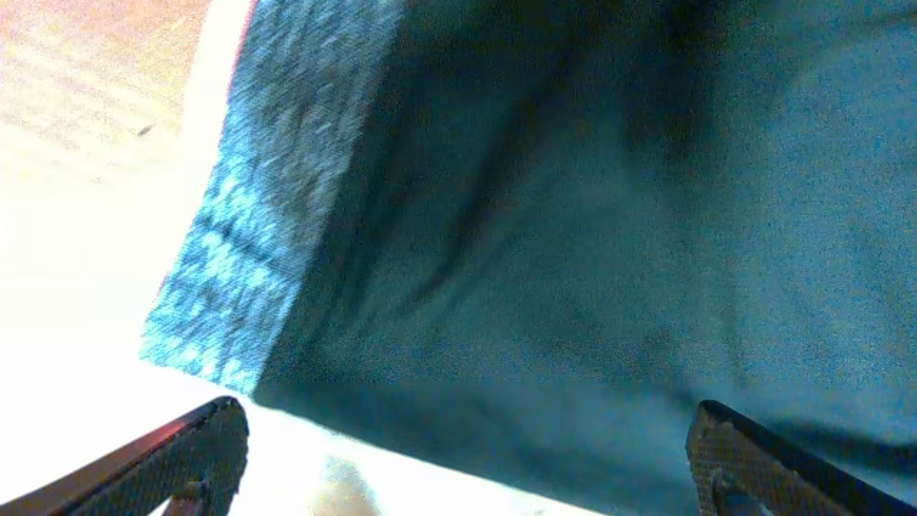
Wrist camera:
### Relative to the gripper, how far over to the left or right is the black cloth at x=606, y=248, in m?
Right by 0.050 metres

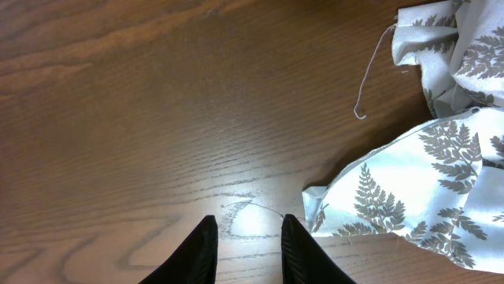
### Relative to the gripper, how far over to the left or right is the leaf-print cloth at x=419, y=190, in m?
Right by 0.148 metres

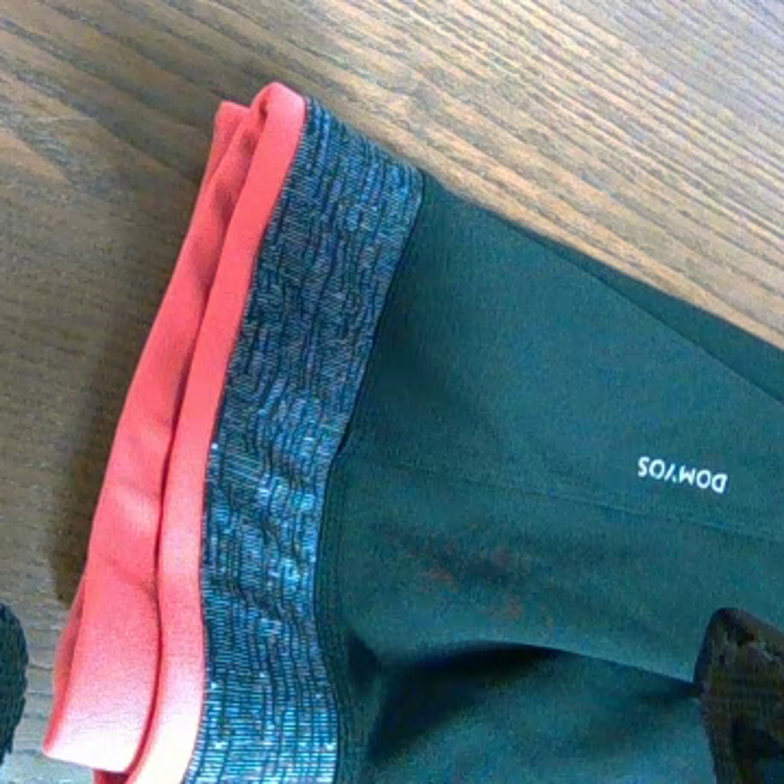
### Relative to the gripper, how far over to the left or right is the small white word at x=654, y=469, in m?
Right by 0.107 metres

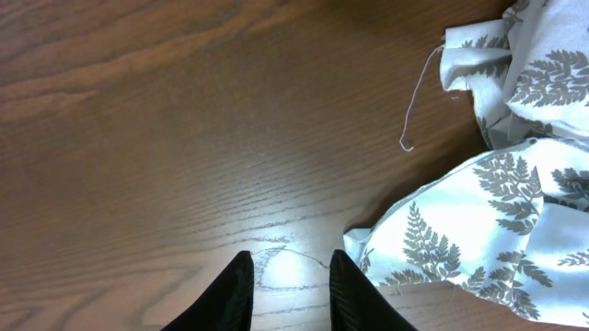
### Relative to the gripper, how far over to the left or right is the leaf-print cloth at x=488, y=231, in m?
Right by 0.147 metres

